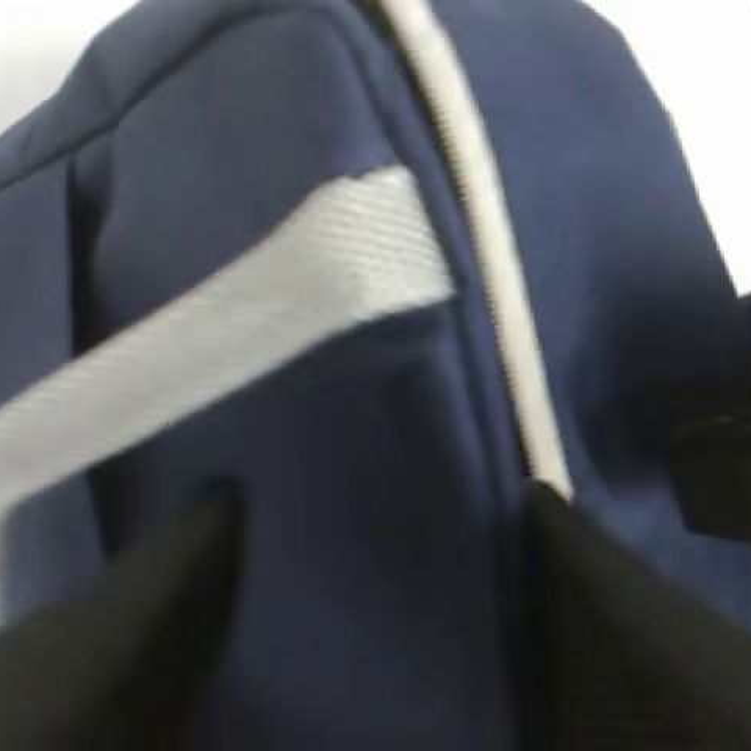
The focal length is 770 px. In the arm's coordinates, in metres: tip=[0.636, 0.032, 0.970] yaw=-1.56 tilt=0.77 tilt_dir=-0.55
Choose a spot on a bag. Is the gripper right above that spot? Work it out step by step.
Bag: pixel (371, 262)
Where the gripper would land: (383, 552)
Gap right in the picture ≈ -0.018 m
Gap up in the picture ≈ 0.035 m
Picture right, in the arm's axes = (cos(yaw), sin(yaw)) = (cos(-1.56), sin(-1.56)) = (0.011, -1.000)
Picture up, in the arm's axes = (-sin(yaw), cos(yaw)) = (1.000, 0.011)
Move = gap right · picture right + gap up · picture up = -0.018 · (0.011, -1.000) + 0.035 · (1.000, 0.011) = (0.035, 0.018) m
New position = tip + move = (0.636, 0.032) + (0.035, 0.018) = (0.671, 0.050) m
Length of the move = √(0.035² + 0.018²) = 0.039 m
Lined up (within 0.02 m)? 0.039 ≥ 0.02, so no
